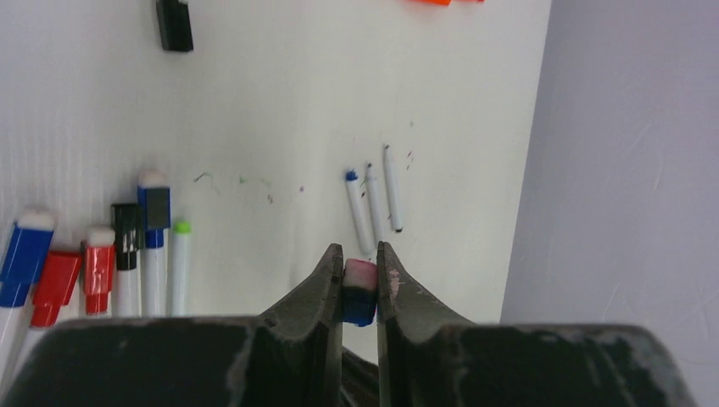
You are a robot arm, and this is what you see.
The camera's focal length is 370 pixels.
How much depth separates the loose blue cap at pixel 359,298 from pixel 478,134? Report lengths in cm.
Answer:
Pixel 478,134 sits deeper in the scene than the loose blue cap at pixel 359,298, by 33 centimetres.
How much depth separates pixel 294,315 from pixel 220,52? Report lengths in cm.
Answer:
Pixel 220,52 sits deeper in the scene than pixel 294,315, by 13 centimetres.
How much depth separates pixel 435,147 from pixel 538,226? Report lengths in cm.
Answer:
Pixel 538,226 sits deeper in the scene than pixel 435,147, by 25 centimetres.
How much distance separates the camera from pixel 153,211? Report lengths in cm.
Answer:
The camera sees pixel 153,211 at a depth of 19 centimetres.
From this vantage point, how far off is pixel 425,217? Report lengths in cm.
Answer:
Pixel 425,217 has a depth from the camera of 39 centimetres.
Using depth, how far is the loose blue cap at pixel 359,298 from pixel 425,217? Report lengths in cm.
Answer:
The distance of the loose blue cap at pixel 359,298 from pixel 425,217 is about 28 centimetres.
